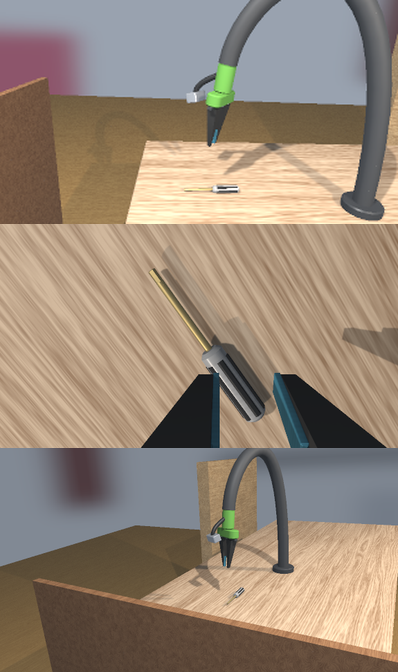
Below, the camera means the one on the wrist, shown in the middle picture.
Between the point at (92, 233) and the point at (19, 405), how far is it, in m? 0.16 m.
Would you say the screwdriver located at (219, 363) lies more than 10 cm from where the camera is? Yes.
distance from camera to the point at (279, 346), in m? 0.22 m.
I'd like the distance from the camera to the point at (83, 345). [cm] 24 cm.
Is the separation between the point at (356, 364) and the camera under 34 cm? Yes.
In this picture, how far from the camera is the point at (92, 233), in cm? 22 cm.
